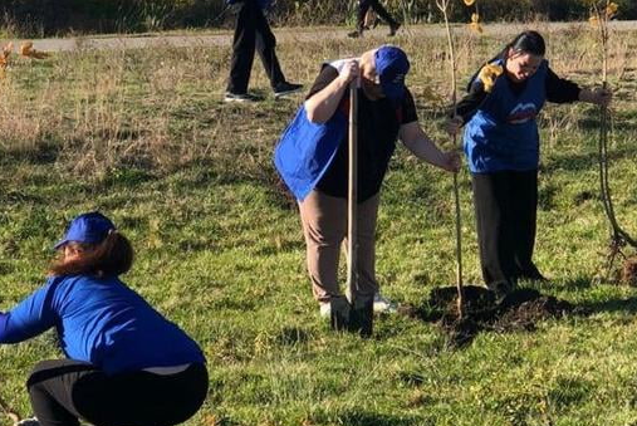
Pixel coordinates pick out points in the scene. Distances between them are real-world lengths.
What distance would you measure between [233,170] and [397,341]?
392 cm

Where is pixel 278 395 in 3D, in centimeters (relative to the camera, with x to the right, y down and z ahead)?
(-18, 83, 518)

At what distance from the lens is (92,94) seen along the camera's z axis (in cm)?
1161

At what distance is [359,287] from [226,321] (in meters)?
0.82

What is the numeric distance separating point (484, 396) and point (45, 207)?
4850 mm

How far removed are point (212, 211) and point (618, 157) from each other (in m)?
3.71

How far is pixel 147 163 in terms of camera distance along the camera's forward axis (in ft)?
31.5

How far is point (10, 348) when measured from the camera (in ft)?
20.0

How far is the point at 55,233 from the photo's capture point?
852 cm

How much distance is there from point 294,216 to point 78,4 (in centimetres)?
1681

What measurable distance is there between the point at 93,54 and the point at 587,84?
261 inches

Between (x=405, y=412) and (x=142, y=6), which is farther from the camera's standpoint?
(x=142, y=6)

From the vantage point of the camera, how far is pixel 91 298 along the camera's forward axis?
4.11m

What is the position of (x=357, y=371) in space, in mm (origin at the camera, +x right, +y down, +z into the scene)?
(191, 775, 5547)

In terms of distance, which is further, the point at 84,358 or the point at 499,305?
the point at 499,305

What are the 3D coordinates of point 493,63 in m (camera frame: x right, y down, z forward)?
(0.97, -0.83, 6.24)

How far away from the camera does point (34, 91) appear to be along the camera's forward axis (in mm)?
12150

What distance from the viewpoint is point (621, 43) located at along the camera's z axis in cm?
1655

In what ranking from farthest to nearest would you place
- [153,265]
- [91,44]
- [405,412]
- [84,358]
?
[91,44], [153,265], [405,412], [84,358]

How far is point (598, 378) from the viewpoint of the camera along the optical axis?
17.1ft

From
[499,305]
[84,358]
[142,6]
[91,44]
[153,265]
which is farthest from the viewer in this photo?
[142,6]

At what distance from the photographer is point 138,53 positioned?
49.7ft

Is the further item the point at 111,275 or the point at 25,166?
the point at 25,166
